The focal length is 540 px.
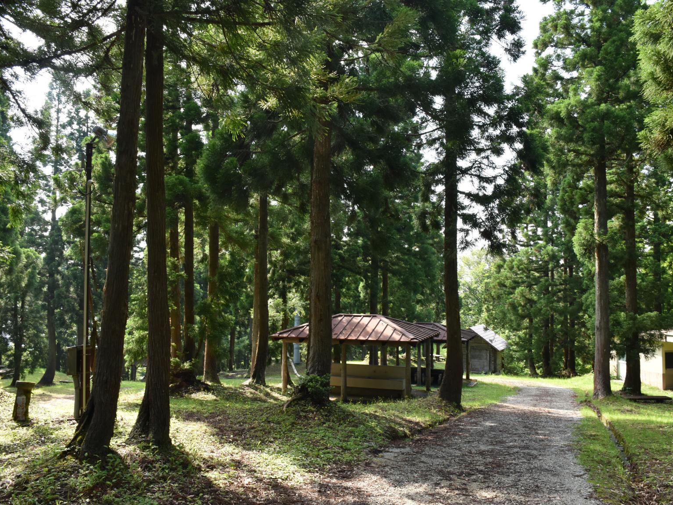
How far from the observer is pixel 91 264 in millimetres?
8986

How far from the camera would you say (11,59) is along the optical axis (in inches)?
302

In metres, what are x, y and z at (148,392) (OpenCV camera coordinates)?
(-2.47, 1.84, 7.15)

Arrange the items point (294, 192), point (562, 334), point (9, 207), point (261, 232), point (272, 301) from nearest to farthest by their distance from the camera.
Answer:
1. point (9, 207)
2. point (294, 192)
3. point (261, 232)
4. point (272, 301)
5. point (562, 334)

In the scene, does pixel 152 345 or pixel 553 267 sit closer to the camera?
pixel 152 345

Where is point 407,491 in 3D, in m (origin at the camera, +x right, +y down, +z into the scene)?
(0.84, 2.82, 6.34)

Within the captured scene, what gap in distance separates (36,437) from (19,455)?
106cm

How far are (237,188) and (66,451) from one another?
25.8 feet

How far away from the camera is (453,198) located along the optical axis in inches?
561

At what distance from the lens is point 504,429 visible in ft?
38.0

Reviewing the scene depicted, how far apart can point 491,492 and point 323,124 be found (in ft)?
25.3

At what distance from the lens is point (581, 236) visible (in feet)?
57.5

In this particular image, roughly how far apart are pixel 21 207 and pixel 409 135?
952 cm

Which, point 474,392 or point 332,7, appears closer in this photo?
point 332,7

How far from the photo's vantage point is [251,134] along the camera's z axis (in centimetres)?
1329

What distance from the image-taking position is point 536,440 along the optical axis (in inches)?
396

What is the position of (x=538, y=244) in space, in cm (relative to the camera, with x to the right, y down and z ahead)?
(1368, -54, 3611)

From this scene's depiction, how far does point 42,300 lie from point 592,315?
104ft

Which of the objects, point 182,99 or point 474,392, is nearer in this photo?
point 182,99

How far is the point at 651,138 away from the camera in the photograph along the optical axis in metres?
6.54

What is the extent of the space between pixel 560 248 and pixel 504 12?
2393 cm

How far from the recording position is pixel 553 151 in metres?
17.6

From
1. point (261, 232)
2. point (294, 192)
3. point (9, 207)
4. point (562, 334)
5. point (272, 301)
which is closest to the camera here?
point (9, 207)
